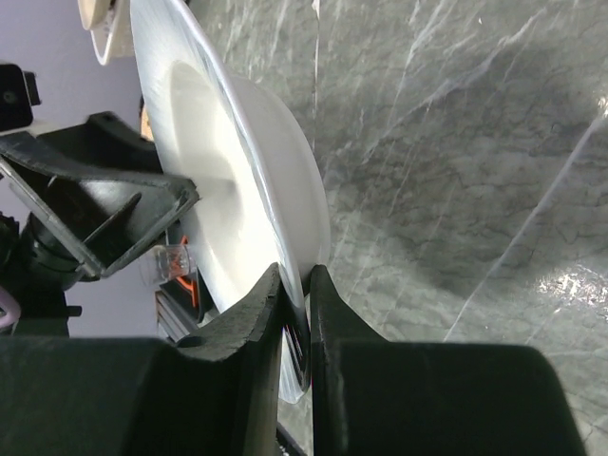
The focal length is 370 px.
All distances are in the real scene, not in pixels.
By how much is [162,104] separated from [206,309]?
14.93 inches

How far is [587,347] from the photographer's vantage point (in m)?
0.165

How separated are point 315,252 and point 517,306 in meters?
0.117

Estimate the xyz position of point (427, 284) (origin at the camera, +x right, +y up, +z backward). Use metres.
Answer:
(0.072, -0.036, -0.231)

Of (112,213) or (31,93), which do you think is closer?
(112,213)

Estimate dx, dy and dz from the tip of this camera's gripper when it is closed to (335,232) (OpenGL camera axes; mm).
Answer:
(25, 13, -147)

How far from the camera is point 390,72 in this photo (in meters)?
0.232

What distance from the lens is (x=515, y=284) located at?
0.187 m

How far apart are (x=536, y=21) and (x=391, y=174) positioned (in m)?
0.108

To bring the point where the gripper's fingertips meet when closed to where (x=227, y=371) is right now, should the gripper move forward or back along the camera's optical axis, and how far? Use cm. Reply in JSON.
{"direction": "back", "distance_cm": 10.5}

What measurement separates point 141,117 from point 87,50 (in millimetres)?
148

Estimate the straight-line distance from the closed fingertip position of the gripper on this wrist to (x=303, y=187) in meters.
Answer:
0.034

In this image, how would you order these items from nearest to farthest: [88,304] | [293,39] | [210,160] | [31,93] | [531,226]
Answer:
[531,226] → [210,160] → [31,93] → [293,39] → [88,304]

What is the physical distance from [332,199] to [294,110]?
0.088 m

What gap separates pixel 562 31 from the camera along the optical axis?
157mm

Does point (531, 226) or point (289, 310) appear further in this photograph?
point (531, 226)

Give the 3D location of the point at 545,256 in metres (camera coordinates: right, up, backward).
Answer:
(0.110, -0.014, -0.174)

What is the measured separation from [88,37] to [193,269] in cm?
44.0

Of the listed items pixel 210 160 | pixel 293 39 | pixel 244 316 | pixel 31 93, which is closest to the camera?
pixel 244 316

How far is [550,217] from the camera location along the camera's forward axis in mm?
170

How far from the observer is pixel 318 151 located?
30.0 centimetres

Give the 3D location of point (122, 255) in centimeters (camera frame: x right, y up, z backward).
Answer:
(-11.4, -1.8, -22.4)

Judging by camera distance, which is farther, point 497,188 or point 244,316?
point 497,188

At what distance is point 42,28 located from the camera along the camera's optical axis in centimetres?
59.6

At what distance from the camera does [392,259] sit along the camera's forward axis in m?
0.251

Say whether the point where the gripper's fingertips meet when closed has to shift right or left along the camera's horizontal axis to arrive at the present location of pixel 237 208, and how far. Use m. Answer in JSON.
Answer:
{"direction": "left", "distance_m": 0.038}

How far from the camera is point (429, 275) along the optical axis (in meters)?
0.229
